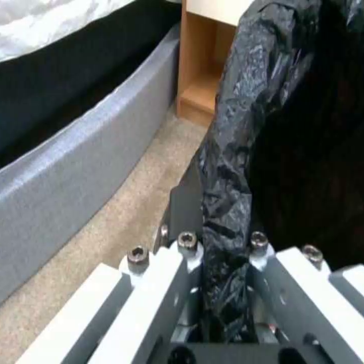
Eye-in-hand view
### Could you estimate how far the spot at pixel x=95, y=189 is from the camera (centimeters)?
57.9 cm.

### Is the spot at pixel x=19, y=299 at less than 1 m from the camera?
Yes.

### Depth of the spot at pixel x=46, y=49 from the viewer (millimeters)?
426 mm.

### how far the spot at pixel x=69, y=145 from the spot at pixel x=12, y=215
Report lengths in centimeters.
13.4 cm.

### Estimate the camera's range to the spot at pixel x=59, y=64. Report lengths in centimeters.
45.8 cm.

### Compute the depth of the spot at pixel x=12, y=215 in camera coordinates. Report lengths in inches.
16.6 in.

